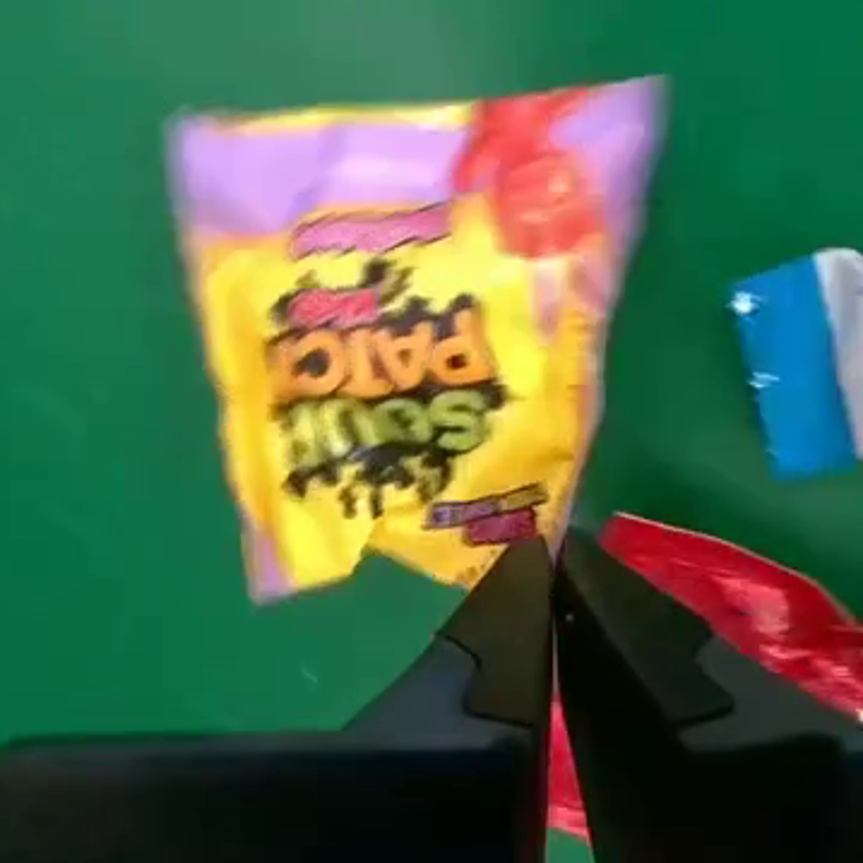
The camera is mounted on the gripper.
| move to the yellow candy packet located at (409, 231) in tool frame | left by 2.2 cm; up by 4.3 cm; forward by 2.2 cm |
